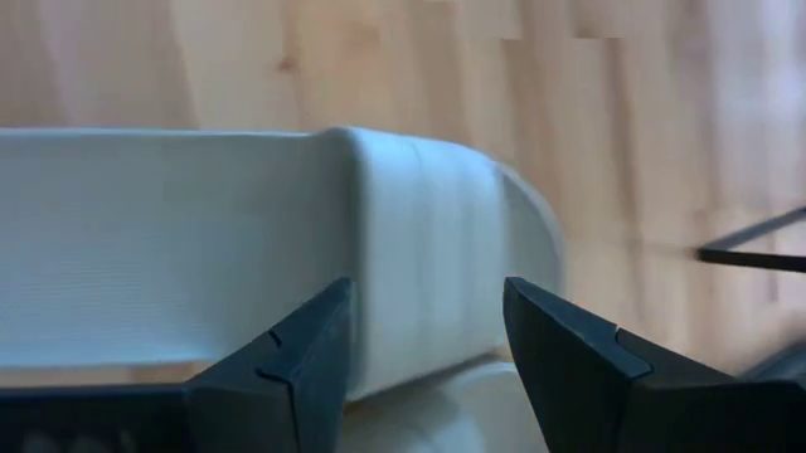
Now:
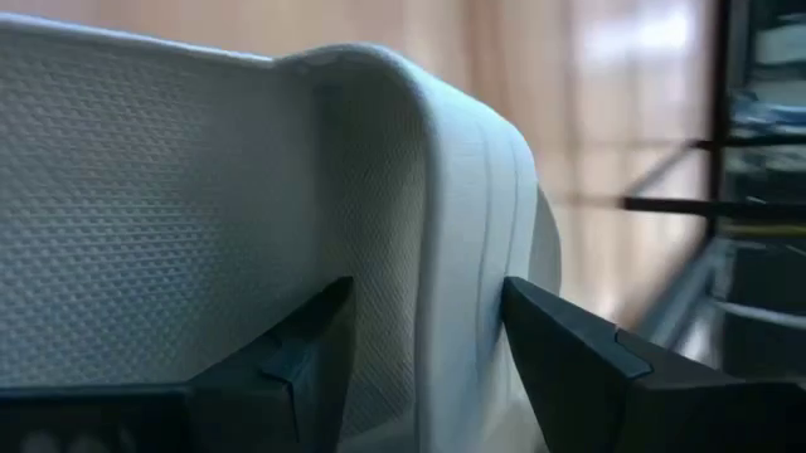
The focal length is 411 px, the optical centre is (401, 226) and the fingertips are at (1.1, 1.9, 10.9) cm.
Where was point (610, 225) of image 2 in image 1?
[683, 274]
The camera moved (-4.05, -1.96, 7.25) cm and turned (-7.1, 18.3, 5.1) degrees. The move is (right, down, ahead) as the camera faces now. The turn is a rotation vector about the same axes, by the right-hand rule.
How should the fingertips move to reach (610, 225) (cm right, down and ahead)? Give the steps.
Same point in image 1: (683, 274)
Lens distortion: small
With the camera's turn undone = (683, 274) rotated by (7.1, -18.3, -5.1) degrees = (520, 203)
Parallax in x = 520 - 610 = -90 px
Pixels from centre = 520 - 401 = 119 px
Depth = (focal length * move right - pixels from centre * move ahead) / parallax = (411 * (-4.05) - 119 * 7.25) / (-90) = (-1664.55 - 862.75) / (-90) = -2527.3 / (-90) = 28.1 cm
Right of the camera ~ 14.5 cm
Down from the camera ~ 0.0 cm
From the fingertips = (right, down, depth) - fingertips = (14.5, 0.0, 28.1) - (1.1, 1.9, 10.9) = (13.4, -1.9, 17.2) cm
Between the fingers? no
